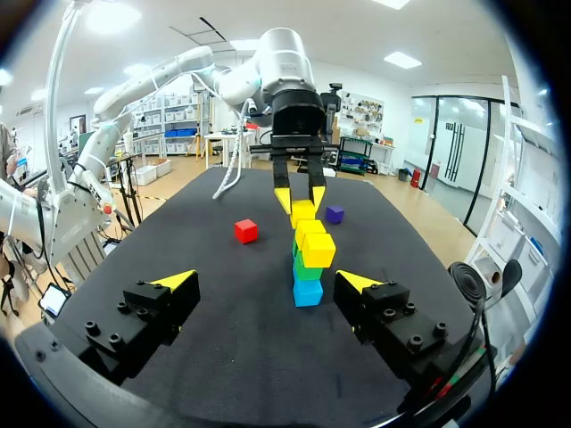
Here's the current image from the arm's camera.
measured depth of the spot at pixel [422, 170] - 3.4 meters.
lens-to-spot at pixel [356, 178] distance - 3.5 meters.
the spot at pixel [364, 176] camera depth - 3.7 meters.
